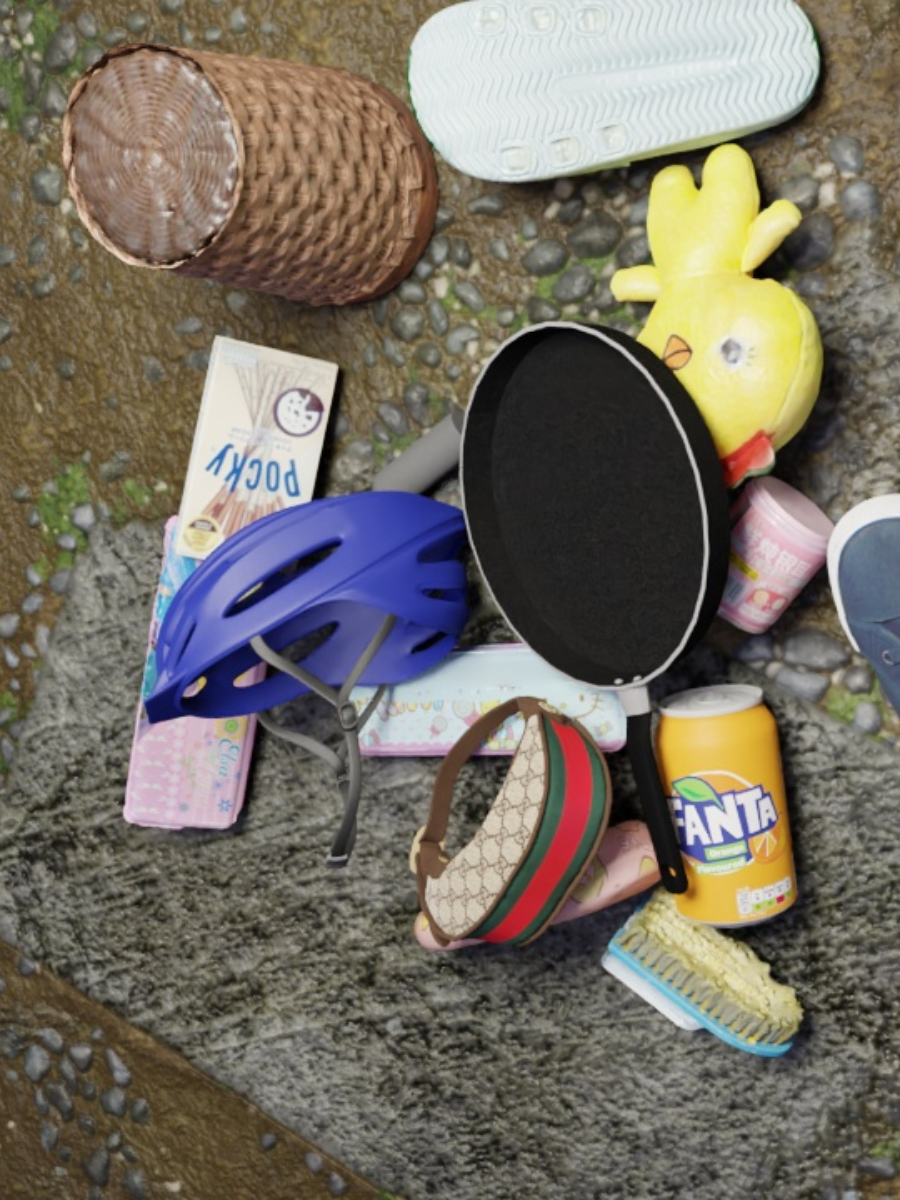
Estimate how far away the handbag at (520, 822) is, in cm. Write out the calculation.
Edges: (515, 697), (515, 944)
Real span ~ 15.8 cm
Span in pixels = 944 - 697 = 247 px
Focal length ~ 1530 px
Distance from the camera = focal length * real span / span in pixels = 1530 * 15.8 / 247 = 97.9 cm
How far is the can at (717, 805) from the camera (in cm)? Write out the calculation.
Edges: (711, 686), (740, 927)
Real span ~ 15.6 cm
Span in pixels = sqrt((740 - 711)**2 + (927 - 686)**2) = 243 px
Distance from the camera = focal length * real span / span in pixels = 1530 * 15.6 / 243 = 98.2 cm
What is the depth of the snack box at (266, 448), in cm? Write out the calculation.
Edges: (247, 342), (200, 559)
Real span ~ 15.1 cm
Span in pixels = sqrt((247 - 200)**2 + (559 - 342)**2) = 222 px
Distance from the camera = focal length * real span / span in pixels = 1530 * 15.1 / 222 = 104.1 cm
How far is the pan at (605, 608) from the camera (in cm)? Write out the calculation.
Edges: (505, 342), (684, 888)
Real span ~ 35.3 cm
Span in pixels = sqrt((684 - 505)**2 + (888 - 342)**2) = 575 px
Distance from the camera = focal length * real span / span in pixels = 1530 * 35.3 / 575 = 93.9 cm
